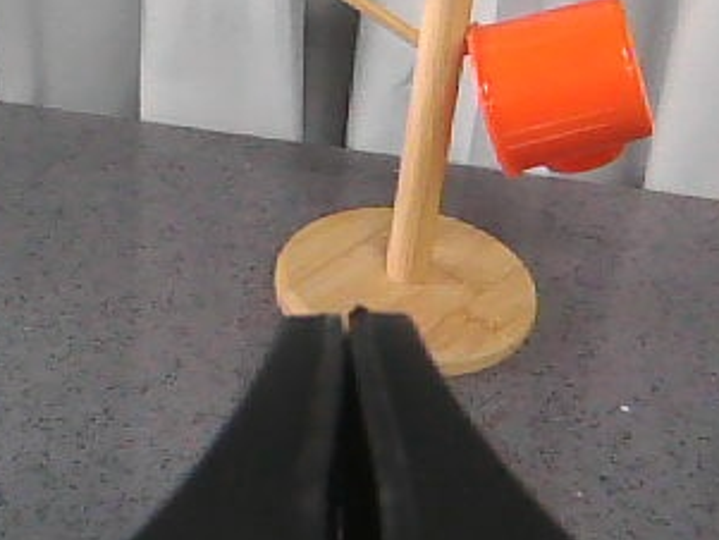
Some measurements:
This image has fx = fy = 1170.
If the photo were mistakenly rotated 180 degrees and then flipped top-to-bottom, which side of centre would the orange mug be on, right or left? left
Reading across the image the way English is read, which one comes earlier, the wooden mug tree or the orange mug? the wooden mug tree
